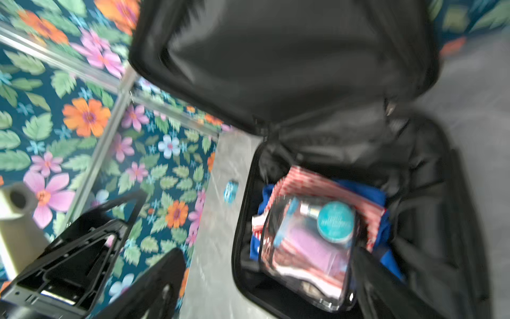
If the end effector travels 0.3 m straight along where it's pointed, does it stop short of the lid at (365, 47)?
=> no
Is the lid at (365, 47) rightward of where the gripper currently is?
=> yes
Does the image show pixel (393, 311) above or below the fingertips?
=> below
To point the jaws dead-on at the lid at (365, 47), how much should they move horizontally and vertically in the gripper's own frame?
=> right 0.118 m / up 0.098 m
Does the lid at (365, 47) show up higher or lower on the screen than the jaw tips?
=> higher
